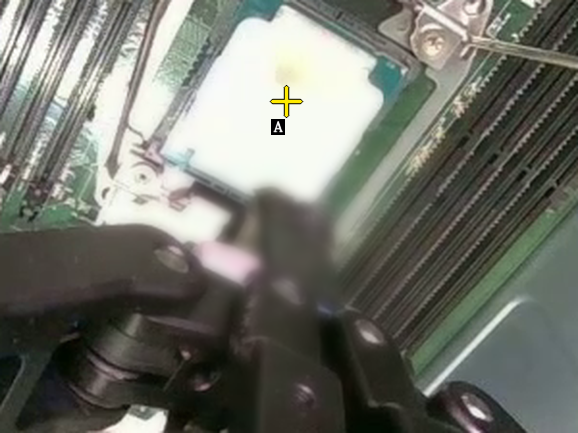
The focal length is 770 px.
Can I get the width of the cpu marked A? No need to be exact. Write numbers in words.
four centimetres

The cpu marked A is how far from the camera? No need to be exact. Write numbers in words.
twenty centimetres

